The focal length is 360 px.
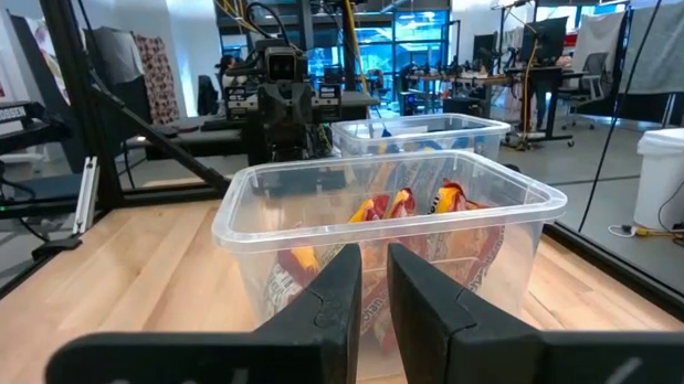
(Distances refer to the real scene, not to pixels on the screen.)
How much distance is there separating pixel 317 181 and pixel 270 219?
6.5cm

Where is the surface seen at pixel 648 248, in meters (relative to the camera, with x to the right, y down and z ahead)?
(1.773, 0.329, 2.044)

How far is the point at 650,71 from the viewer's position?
3886mm

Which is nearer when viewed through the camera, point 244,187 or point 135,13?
point 244,187

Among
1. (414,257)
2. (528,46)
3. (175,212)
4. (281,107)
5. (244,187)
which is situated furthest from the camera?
(528,46)

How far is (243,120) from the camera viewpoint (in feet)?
1.881

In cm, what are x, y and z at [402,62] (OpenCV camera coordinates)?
(83.2, -177.6, 490.0)

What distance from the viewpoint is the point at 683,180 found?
6.817ft

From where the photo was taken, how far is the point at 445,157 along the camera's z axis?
40.5 centimetres

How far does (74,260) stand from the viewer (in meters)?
0.511

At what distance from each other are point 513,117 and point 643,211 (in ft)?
6.841

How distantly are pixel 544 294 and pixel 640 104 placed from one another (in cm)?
520.3

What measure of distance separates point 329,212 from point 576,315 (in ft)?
0.896

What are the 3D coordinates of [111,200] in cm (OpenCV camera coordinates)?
(-45.2, 1.6, 69.8)

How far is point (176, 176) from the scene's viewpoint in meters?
0.838

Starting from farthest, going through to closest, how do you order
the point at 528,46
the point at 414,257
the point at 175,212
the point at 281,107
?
the point at 528,46 > the point at 175,212 > the point at 281,107 > the point at 414,257

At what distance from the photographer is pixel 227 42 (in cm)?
456.4

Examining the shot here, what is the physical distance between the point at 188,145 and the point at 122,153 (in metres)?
0.330

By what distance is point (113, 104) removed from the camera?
65.5 cm

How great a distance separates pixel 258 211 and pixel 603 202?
3087mm

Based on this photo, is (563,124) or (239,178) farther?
(563,124)

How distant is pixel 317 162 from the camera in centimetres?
38.3

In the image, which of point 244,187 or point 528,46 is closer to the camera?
point 244,187
